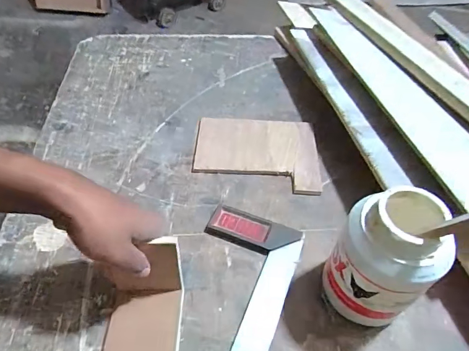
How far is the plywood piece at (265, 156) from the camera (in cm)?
57.0
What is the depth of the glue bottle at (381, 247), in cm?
37.2
